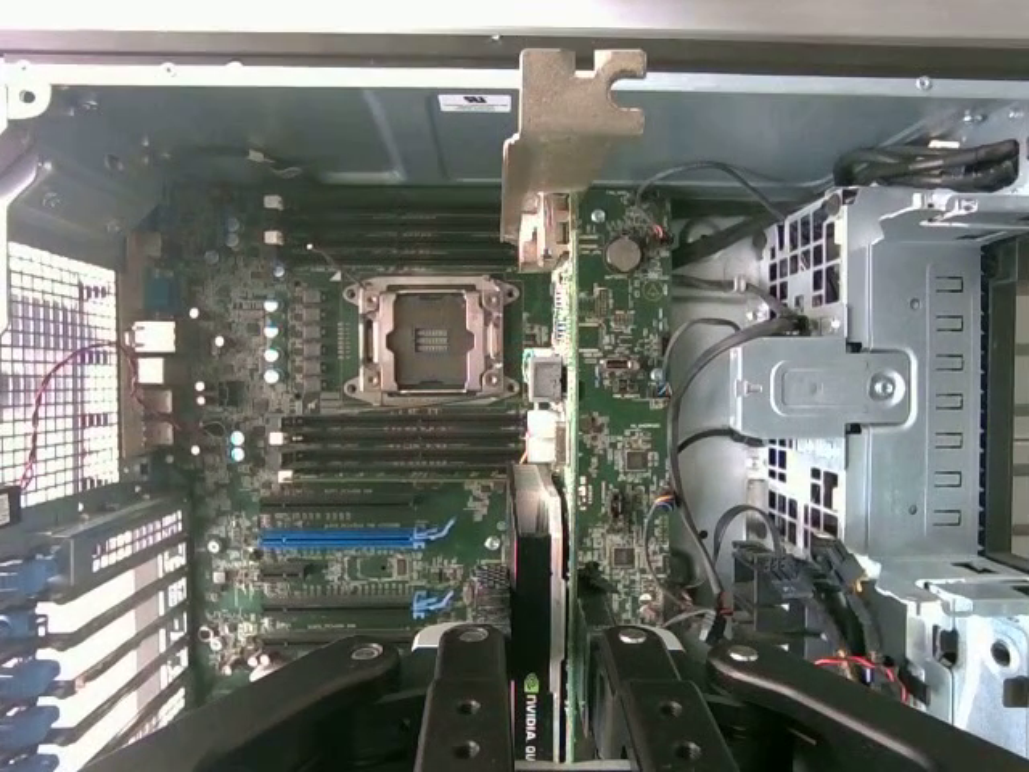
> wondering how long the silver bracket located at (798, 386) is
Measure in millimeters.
87mm.
